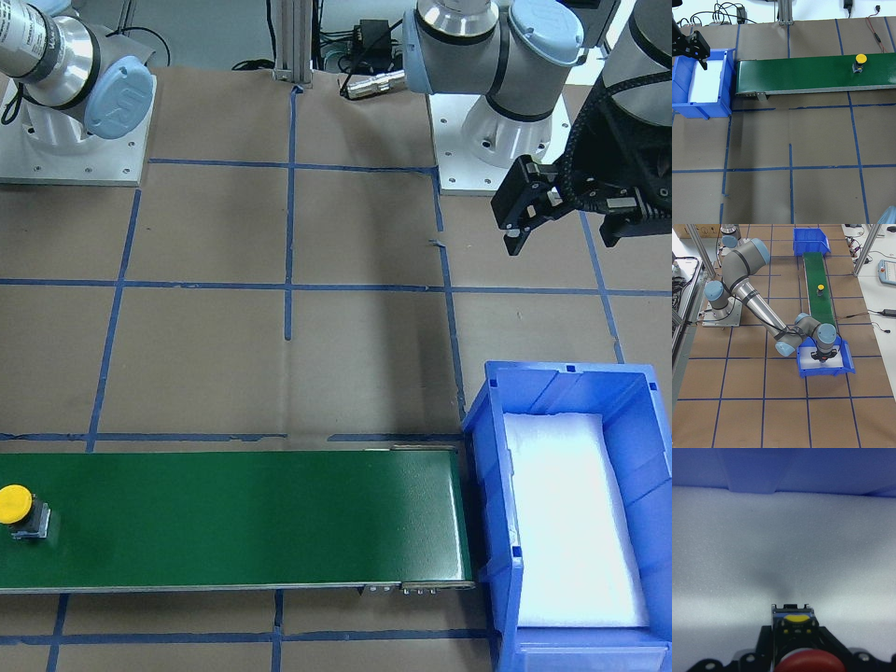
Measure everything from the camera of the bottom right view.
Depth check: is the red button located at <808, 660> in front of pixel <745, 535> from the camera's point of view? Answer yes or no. yes
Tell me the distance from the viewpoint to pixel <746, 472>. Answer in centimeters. 12.7 cm
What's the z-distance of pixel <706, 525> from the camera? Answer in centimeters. 16.5 cm
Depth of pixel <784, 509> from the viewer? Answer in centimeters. 17.2 cm
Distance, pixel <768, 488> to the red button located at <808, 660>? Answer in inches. 4.5 in
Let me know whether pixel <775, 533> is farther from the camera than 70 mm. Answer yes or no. yes
